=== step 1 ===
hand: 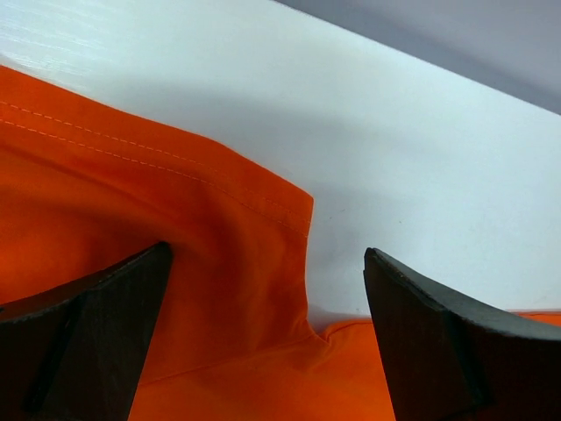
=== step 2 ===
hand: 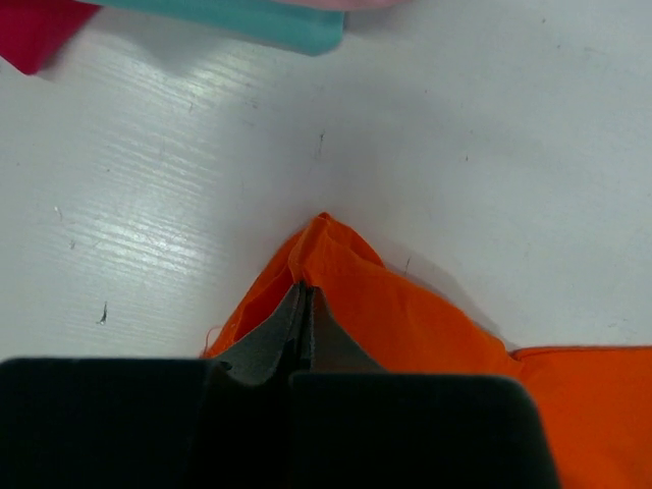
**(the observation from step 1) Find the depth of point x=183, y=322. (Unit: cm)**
15.8 centimeters

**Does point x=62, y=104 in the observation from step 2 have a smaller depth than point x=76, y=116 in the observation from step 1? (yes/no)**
No

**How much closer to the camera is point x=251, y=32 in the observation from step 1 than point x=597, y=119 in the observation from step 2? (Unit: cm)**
6.2 centimeters

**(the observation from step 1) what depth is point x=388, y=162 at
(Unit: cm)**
20.4 centimeters

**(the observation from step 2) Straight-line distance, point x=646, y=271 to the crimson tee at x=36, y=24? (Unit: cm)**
36.0 centimeters

